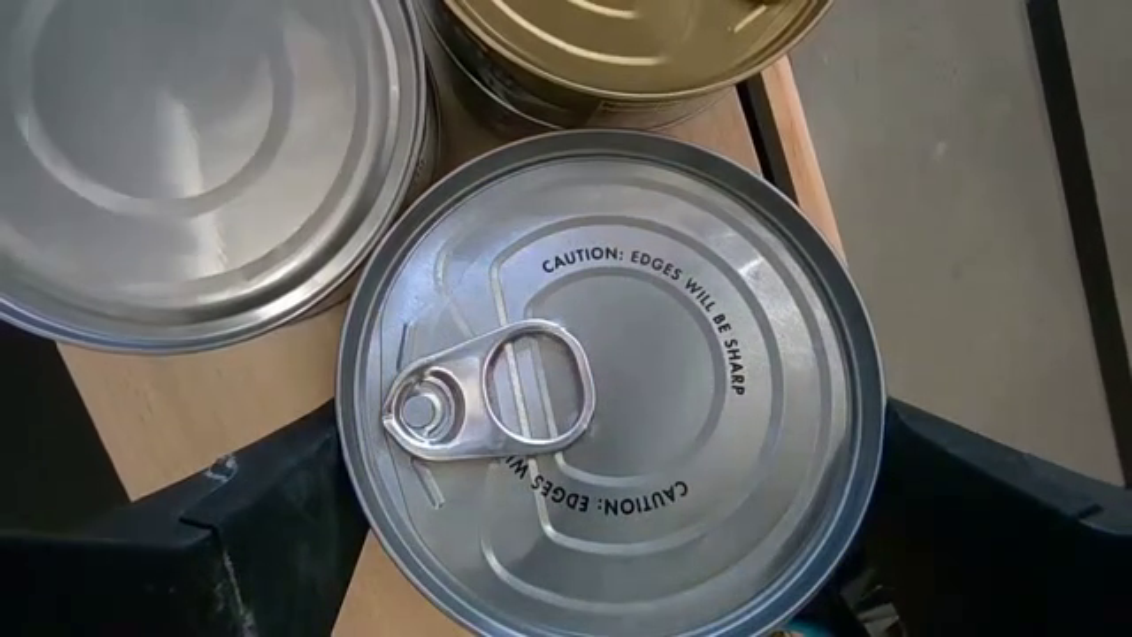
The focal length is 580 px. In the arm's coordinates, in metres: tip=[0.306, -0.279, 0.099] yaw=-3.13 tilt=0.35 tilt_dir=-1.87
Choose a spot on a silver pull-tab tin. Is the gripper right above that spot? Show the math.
Silver pull-tab tin: pixel (611, 379)
Where the gripper would land: (620, 417)
Error right in the image: about -0.005 m
Error up in the image: about 0.010 m
Image right, in the arm's axes = (cos(yaw), sin(yaw)) = (cos(-3.13), sin(-3.13)) = (-1.000, -0.012)
Image up, in the arm's axes = (-sin(yaw), cos(yaw)) = (0.012, -1.000)
Move = error right * image right + error up * image up = -0.005 * (-1.000, -0.012) + 0.010 * (0.012, -1.000) = (0.005, -0.010) m
Target = tip + move = (0.306, -0.279) + (0.005, -0.010) = (0.311, -0.289) m
Length of the move = sqrt(0.005^2 + (-0.010)^2) = 0.011 m
Lined up (within 0.02 m)? 0.011 < 0.02, so yes
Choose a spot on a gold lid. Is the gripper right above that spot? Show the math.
Gold lid: pixel (619, 45)
Where the gripper would land: (620, 417)
Error right in the image: about -0.002 m
Error up in the image: about 0.065 m
Image right, in the arm's axes = (cos(yaw), sin(yaw)) = (cos(-3.13), sin(-3.13)) = (-1.000, -0.012)
Image up, in the arm's axes = (-sin(yaw), cos(yaw)) = (0.012, -1.000)
Move = error right * image right + error up * image up = -0.002 * (-1.000, -0.012) + 0.065 * (0.012, -1.000) = (0.003, -0.065) m
Target = tip + move = (0.306, -0.279) + (0.003, -0.065) = (0.309, -0.344) m
Length of the move = sqrt(0.003^2 + (-0.065)^2) = 0.065 m
Lined up (within 0.02 m)? 0.065 >= 0.02, so no
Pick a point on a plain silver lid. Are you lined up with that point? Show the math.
Plain silver lid: pixel (197, 149)
Where the gripper would land: (620, 417)
Error right in the image: about -0.069 m
Error up in the image: about 0.045 m
Image right, in the arm's axes = (cos(yaw), sin(yaw)) = (cos(-3.13), sin(-3.13)) = (-1.000, -0.012)
Image up, in the arm's axes = (-sin(yaw), cos(yaw)) = (0.012, -1.000)
Move = error right * image right + error up * image up = -0.069 * (-1.000, -0.012) + 0.045 * (0.012, -1.000) = (0.070, -0.044) m
Target = tip + move = (0.306, -0.279) + (0.070, -0.044) = (0.376, -0.323) m
Length of the move = sqrt(0.070^2 + (-0.044)^2) = 0.083 m
Lined up (within 0.02 m)? 0.083 >= 0.02, so no
